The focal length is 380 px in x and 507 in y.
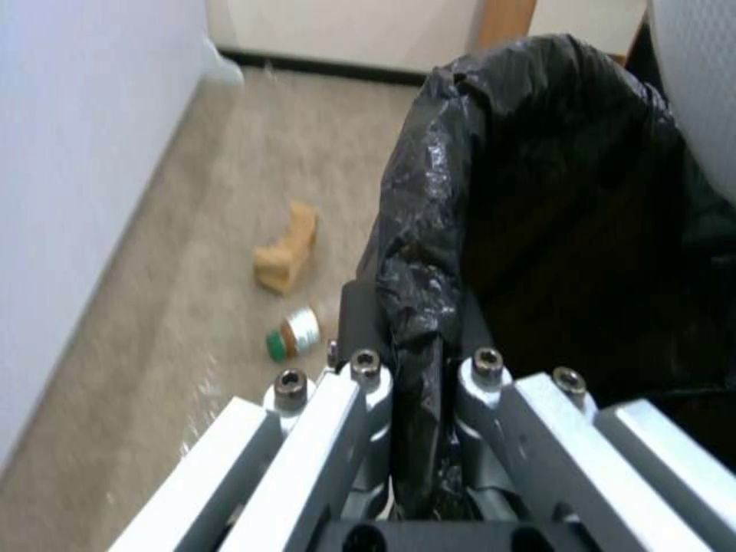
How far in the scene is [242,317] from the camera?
2.378ft

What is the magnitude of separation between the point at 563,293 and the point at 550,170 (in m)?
0.06

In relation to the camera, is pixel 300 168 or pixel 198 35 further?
pixel 198 35

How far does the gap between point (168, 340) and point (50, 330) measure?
6.54 inches

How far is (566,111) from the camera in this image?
0.15 meters

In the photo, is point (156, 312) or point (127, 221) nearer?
point (156, 312)

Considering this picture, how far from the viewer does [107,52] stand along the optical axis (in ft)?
2.33

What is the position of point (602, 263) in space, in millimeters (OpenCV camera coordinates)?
(118, -4, 188)

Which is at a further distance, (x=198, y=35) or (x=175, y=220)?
(x=198, y=35)

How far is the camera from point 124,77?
2.534ft

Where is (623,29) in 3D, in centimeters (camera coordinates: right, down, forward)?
(79.9, -57.7, 116.3)

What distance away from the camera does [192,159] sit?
100.9 centimetres

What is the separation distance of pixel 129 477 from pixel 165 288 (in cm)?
29.6

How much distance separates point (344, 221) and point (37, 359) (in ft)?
2.04

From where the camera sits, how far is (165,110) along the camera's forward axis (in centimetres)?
97.9

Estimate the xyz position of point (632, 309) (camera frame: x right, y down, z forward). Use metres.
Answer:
(0.136, 0.013, 0.192)

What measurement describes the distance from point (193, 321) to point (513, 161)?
676mm

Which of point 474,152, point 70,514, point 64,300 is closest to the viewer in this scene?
point 474,152

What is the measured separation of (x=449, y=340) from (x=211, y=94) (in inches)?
53.05

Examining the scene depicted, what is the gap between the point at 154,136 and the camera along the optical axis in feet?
3.02

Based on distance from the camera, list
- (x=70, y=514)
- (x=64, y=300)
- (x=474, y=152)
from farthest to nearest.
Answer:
(x=64, y=300) → (x=70, y=514) → (x=474, y=152)

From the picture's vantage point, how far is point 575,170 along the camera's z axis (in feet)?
0.55

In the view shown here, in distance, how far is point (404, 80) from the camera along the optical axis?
4.987 ft
